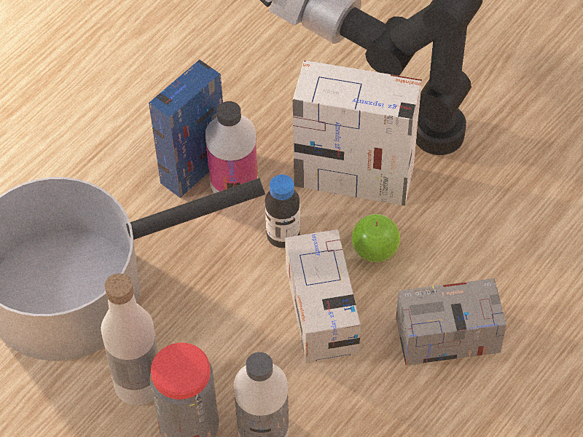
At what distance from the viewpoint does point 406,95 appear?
1842 mm

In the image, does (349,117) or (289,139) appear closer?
(349,117)

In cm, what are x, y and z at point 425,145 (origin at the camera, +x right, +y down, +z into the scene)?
(17.9, -9.8, 200.9)

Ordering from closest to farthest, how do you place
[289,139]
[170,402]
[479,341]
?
[170,402], [479,341], [289,139]

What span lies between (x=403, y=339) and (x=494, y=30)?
538 millimetres

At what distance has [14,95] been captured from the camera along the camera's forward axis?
2.088 metres

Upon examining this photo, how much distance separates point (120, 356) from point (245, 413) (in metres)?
0.157

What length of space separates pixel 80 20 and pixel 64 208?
36.7 cm

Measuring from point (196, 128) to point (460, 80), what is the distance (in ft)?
1.125

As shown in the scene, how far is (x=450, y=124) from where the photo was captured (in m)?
1.990

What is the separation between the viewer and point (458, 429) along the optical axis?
179.6 cm

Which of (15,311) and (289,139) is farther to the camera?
(289,139)

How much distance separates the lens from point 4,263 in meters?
1.929

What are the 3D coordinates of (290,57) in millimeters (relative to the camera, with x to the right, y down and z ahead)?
(-2, -226, 2119)

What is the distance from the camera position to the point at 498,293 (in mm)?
1819

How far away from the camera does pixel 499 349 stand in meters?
1.844

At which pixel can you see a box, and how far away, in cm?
(322, 296), 181.6 cm

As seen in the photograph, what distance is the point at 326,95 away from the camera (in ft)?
6.047
